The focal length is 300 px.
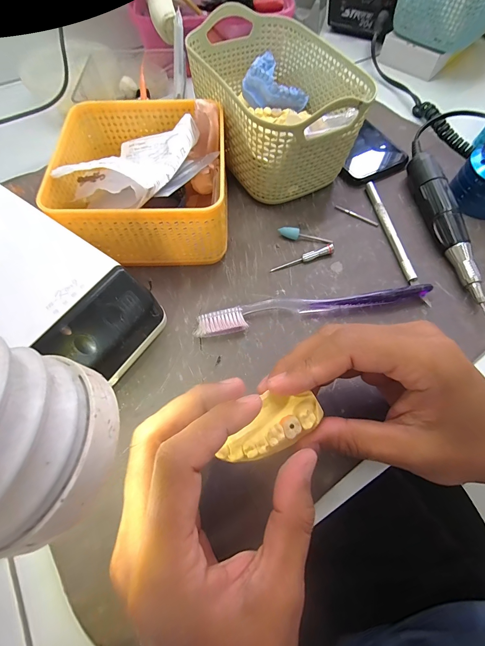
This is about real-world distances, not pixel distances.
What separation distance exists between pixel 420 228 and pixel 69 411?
31.1cm

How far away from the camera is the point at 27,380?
0.087m

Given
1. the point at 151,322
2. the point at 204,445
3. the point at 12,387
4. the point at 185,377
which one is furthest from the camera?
the point at 185,377

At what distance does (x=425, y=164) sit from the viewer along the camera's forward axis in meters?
0.283

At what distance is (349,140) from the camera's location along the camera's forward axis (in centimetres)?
25.4

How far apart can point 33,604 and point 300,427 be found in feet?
0.598

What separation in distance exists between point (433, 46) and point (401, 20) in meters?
0.055

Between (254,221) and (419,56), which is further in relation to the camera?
(419,56)

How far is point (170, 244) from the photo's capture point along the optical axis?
235 mm

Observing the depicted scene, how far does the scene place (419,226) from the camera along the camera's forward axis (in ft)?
0.927

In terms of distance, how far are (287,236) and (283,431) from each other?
0.595ft

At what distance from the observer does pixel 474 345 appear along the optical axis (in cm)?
23.7

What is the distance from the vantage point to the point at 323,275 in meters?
0.260

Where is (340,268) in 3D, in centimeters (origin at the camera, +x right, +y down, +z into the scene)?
(8.6, -4.8, 26.4)

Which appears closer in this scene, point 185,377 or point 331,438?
point 331,438

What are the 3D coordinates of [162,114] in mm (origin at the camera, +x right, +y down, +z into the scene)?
(-71, -186, 267)

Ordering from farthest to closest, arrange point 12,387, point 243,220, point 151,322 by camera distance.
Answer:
point 243,220 → point 151,322 → point 12,387

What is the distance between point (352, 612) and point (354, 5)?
2.522 ft

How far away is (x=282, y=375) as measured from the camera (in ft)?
0.501

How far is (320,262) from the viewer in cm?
26.6

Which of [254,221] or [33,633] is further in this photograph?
[254,221]

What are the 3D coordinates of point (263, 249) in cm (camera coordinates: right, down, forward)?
(1.9, -6.7, 27.2)
